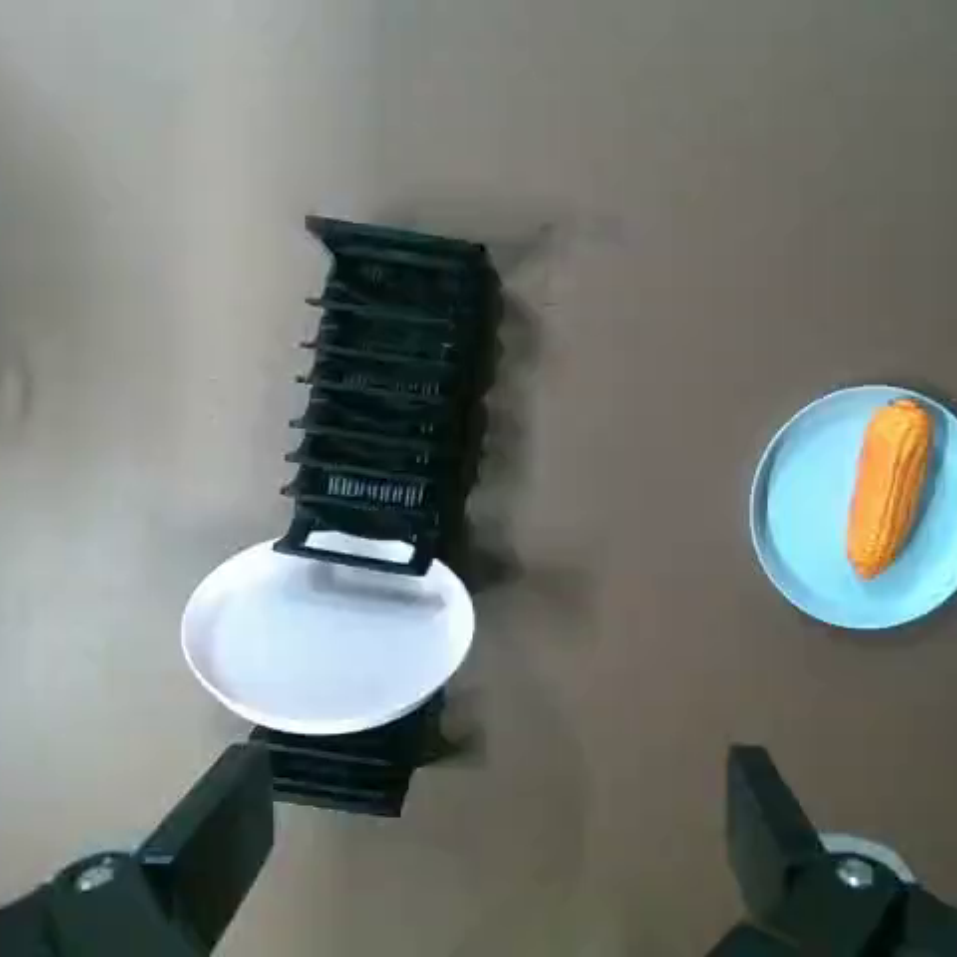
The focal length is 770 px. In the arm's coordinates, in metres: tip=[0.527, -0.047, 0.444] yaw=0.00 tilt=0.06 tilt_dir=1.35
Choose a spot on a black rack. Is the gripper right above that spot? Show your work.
Black rack: at (399, 369)
Going straight down, the gripper lands at: (531, 517)
Gap right in the picture ~ -0.093 m
Gap up in the picture ~ 0.112 m
Picture right, in the arm's axes = (cos(yaw), sin(yaw)) = (cos(0.00), sin(0.00)) = (1.000, 0.000)
Picture up, in the arm's axes = (-sin(yaw), cos(yaw)) = (0.000, 1.000)
Move = gap right * picture right + gap up * picture up = -0.093 * (1.000, 0.000) + 0.112 * (0.000, 1.000) = (-0.093, 0.112) m
Goal = tip + move = (0.527, -0.047) + (-0.093, 0.112) = (0.434, 0.065) m
Length of the move = sqrt((-0.093)**2 + 0.112**2) = 0.146 m
Lined up (within 0.02 m)? 0.146 >= 0.02, so no
